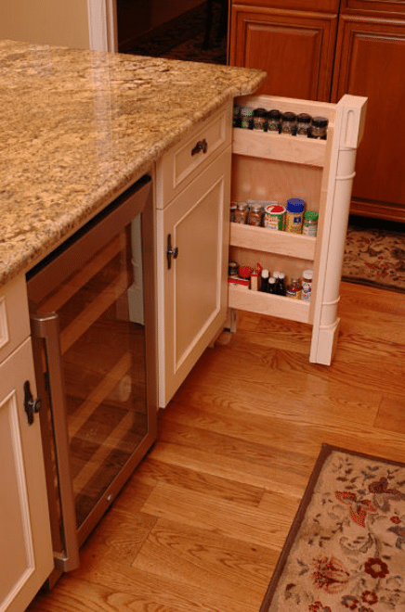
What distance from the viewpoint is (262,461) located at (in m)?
2.10

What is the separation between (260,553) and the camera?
1.83m

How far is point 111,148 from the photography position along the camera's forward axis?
163 centimetres

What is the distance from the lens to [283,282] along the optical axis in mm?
2439

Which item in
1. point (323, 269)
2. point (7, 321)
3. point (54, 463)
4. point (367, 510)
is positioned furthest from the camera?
point (323, 269)

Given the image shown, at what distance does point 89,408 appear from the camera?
168 cm

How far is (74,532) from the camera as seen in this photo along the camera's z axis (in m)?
1.62

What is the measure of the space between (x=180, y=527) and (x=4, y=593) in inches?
22.4

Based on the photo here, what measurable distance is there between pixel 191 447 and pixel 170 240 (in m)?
0.62

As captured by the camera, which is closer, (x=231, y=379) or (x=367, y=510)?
(x=367, y=510)

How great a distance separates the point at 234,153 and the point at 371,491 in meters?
1.04

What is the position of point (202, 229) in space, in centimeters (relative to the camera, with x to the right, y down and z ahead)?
(0, -21, 210)

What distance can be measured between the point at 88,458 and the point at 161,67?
1148mm

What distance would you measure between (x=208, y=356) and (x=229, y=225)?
18.0 inches

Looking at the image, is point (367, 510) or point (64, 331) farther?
point (367, 510)

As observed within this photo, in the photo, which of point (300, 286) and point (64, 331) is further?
point (300, 286)

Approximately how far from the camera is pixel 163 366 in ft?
6.57

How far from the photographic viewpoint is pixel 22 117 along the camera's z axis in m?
1.80

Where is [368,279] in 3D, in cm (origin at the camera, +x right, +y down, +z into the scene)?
(64, -10, 295)

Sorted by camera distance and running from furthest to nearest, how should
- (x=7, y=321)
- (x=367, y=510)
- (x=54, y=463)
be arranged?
(x=367, y=510)
(x=54, y=463)
(x=7, y=321)

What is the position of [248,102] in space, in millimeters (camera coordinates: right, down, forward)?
(132, -584, 2186)

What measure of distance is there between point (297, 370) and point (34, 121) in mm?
1176

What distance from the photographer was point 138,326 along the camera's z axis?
1.83m
